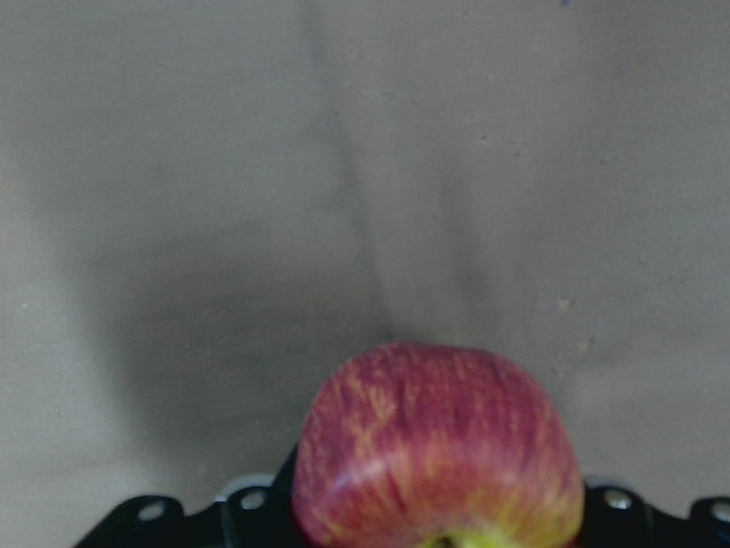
Of pixel (499, 525) and pixel (57, 332), nearest the camera position is pixel (499, 525).
Measured point to point, pixel (308, 167) and pixel (660, 220) are 95 mm apart.
The real-world distance between pixel (499, 525) and pixel (649, 290) is approximately 84 mm.
The distance from the camera to pixel (560, 258) is 146 mm.
The depth of pixel (660, 220) is 142 mm.
